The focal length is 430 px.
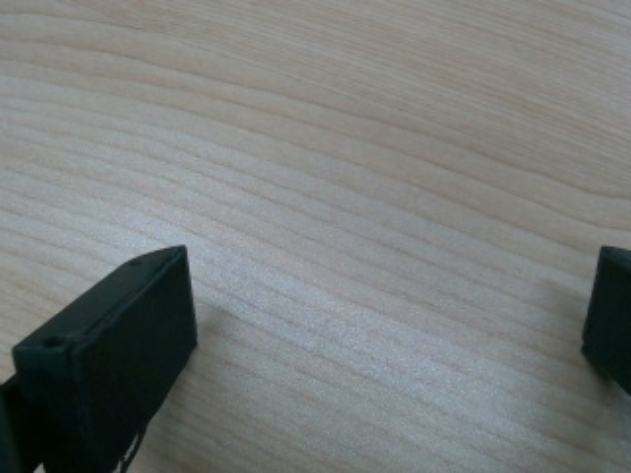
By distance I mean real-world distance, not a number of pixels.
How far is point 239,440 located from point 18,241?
0.255 ft

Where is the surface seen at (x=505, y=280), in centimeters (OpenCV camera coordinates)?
(4.7, 1.1, 10.2)

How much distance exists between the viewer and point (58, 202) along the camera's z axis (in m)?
0.122

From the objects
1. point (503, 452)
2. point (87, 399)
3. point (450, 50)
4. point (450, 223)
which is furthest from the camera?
point (450, 50)

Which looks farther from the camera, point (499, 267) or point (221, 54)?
point (221, 54)

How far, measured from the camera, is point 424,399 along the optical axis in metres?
0.091

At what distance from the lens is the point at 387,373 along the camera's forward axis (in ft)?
0.309

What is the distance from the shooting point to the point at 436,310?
0.100 meters

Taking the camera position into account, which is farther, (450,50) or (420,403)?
(450,50)

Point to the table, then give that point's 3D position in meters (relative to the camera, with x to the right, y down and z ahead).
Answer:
(379,148), at (0.019, -0.025, 0.122)

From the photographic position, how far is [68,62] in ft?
0.483

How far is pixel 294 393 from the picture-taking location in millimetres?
94

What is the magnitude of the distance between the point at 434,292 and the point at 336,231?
0.096 ft

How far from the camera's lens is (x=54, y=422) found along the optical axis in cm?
5.9

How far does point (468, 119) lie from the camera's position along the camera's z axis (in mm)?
125

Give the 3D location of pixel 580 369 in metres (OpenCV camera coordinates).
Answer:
(0.060, 0.030, 0.091)

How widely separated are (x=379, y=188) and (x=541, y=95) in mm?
62

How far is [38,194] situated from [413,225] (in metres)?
0.102
